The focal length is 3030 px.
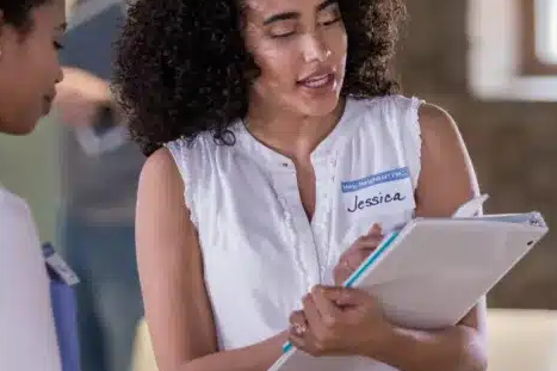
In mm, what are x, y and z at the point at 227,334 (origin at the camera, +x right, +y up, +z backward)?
(-64, -185, -3769)

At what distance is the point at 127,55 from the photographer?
4149 millimetres

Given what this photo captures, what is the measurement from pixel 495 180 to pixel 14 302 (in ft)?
25.6

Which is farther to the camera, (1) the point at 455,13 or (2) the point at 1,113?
(1) the point at 455,13

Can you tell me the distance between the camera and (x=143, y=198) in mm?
3848

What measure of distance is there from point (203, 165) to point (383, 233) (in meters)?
0.33

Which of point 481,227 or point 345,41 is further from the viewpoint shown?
point 345,41

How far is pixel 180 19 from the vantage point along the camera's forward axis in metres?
4.04

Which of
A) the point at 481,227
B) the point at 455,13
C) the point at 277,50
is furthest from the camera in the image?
the point at 455,13

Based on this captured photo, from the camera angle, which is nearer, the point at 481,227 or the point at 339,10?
the point at 481,227

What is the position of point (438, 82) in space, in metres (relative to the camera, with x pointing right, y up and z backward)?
(0.58, 0.37, -11.08)

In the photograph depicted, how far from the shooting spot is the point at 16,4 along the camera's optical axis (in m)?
3.51

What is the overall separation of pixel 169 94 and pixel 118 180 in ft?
14.9

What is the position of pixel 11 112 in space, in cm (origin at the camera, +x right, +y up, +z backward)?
(-31, 8, -351)

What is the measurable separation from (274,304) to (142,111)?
0.49 meters

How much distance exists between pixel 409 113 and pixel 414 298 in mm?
356

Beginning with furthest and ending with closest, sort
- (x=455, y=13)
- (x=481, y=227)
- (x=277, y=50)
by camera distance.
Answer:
(x=455, y=13)
(x=277, y=50)
(x=481, y=227)

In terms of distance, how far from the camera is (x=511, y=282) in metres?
10.9

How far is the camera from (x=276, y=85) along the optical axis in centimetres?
391

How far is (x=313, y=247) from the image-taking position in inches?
147

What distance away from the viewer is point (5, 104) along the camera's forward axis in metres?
3.49

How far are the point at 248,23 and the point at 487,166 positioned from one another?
22.8 feet

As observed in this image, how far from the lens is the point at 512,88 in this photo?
11374mm
